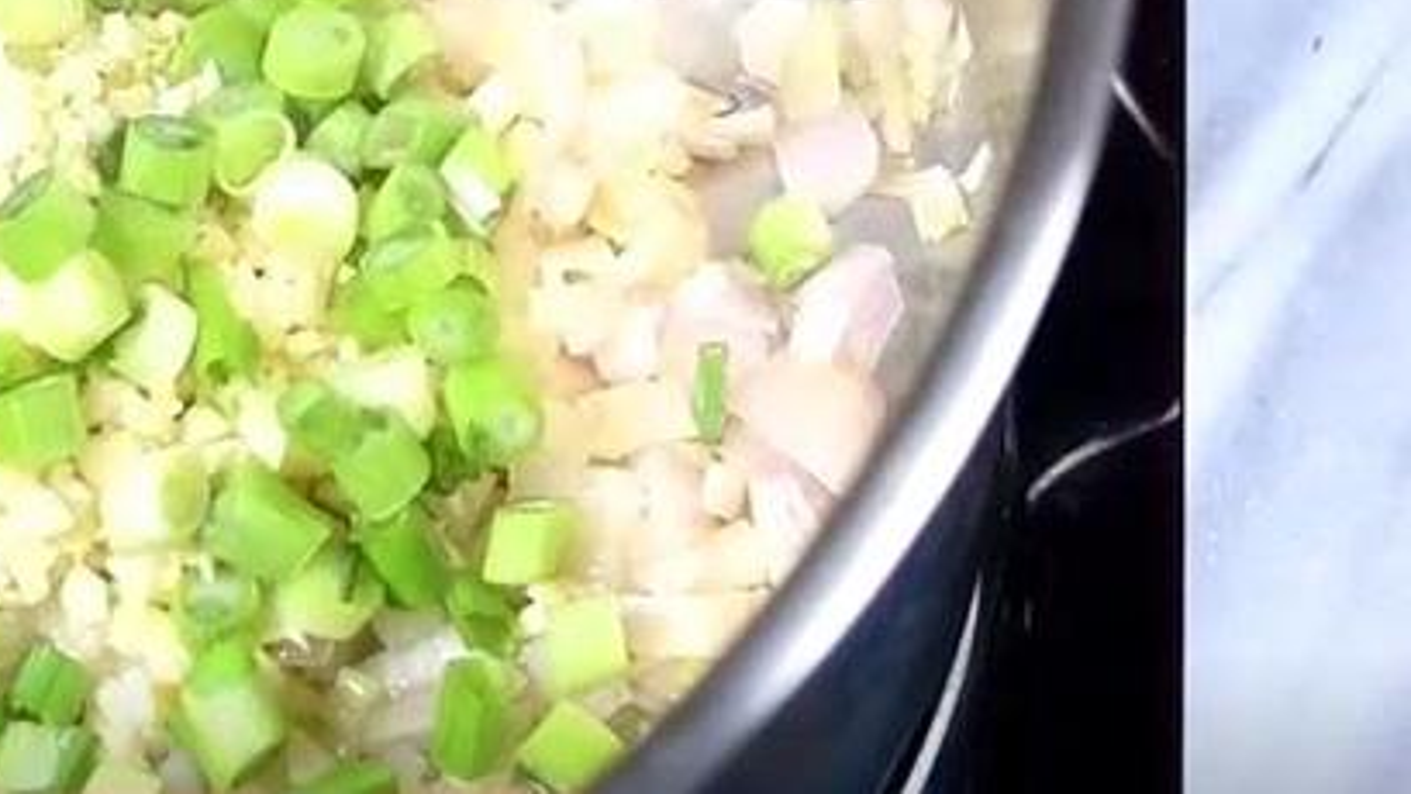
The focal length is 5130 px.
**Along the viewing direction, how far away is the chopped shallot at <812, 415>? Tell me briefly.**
45.9 centimetres, roughly.

